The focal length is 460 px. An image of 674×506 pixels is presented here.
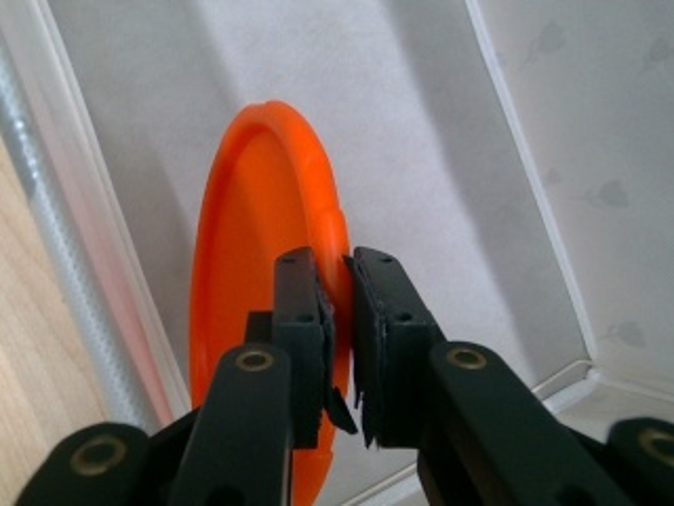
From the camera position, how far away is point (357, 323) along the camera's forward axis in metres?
0.09

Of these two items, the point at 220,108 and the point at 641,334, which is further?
the point at 641,334

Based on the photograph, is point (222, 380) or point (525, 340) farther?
point (525, 340)

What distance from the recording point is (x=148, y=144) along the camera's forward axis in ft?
0.84

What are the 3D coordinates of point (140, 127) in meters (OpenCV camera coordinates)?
(-0.114, -0.073, 0.254)

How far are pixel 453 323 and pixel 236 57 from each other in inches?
8.68

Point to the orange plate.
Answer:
(258, 262)

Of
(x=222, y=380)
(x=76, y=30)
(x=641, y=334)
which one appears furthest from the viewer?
(x=641, y=334)

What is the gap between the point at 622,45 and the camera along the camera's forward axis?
0.854 feet

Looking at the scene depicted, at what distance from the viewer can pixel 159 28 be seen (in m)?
0.26

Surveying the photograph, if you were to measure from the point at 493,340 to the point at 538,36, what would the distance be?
19.9 centimetres

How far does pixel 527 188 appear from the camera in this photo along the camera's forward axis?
336 millimetres

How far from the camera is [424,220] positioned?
311mm

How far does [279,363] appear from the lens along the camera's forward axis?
0.231ft

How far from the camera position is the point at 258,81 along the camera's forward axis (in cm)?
27.8

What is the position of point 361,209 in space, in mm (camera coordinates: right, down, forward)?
(15, -28, 297)

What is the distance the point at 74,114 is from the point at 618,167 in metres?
0.32

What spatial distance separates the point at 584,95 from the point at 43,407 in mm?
360
